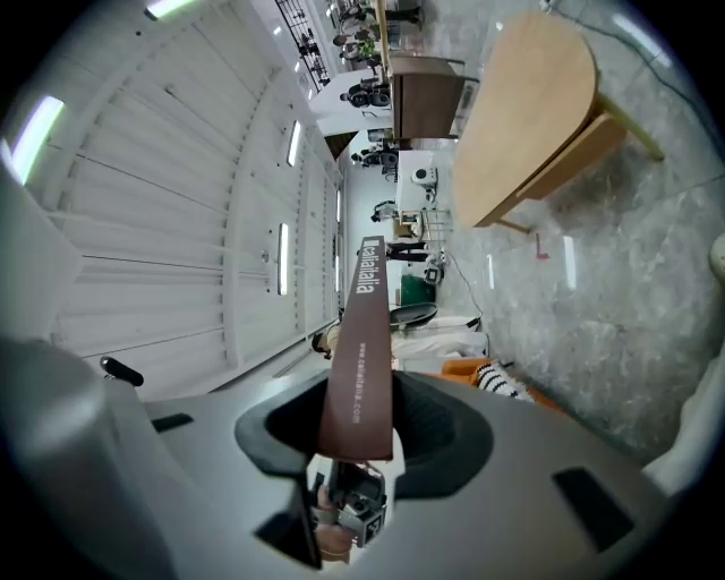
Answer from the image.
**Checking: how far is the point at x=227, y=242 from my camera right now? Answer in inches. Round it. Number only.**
67

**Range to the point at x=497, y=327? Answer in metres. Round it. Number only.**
1.11

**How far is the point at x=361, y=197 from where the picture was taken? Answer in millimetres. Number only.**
4791

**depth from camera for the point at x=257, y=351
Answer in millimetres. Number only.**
2142

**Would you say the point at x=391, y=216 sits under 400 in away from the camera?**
yes

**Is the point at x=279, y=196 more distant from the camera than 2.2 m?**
yes

